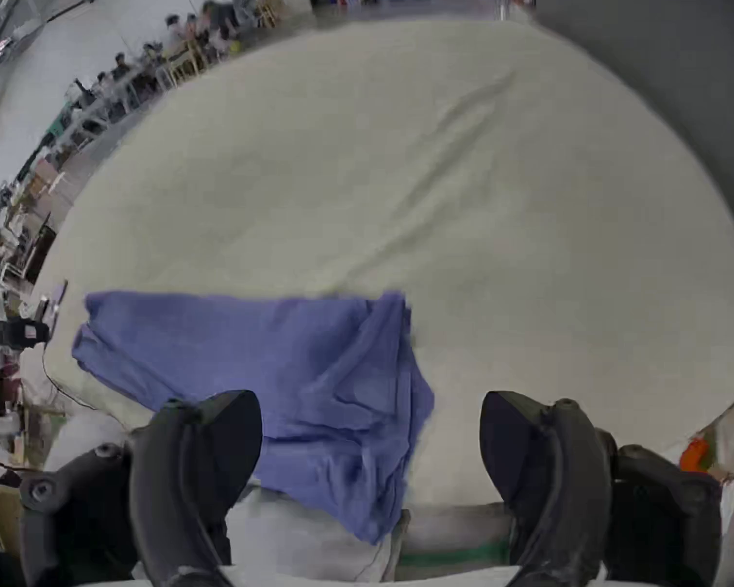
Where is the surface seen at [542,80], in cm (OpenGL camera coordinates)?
(41.0, 48.0, -41.8)

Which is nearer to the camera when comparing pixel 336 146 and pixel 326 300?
pixel 326 300

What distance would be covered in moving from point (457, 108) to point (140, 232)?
2.126 feet

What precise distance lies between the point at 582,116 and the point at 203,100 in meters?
1.127

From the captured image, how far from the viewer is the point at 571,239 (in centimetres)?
26.4

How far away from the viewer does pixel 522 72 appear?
44.2 cm

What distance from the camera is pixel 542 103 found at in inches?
14.88

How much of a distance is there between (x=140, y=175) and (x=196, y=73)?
4.598 meters

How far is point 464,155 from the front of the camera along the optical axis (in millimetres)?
342

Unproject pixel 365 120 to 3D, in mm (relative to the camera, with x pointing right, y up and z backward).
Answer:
(-3, 301, -417)

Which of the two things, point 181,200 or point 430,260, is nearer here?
point 430,260

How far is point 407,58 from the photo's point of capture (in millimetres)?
532

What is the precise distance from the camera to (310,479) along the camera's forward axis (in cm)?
20.1

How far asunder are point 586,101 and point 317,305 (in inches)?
26.94

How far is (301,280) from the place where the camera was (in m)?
0.302

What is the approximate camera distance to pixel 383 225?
315 mm

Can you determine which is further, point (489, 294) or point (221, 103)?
point (221, 103)

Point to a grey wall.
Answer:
(691, 71)
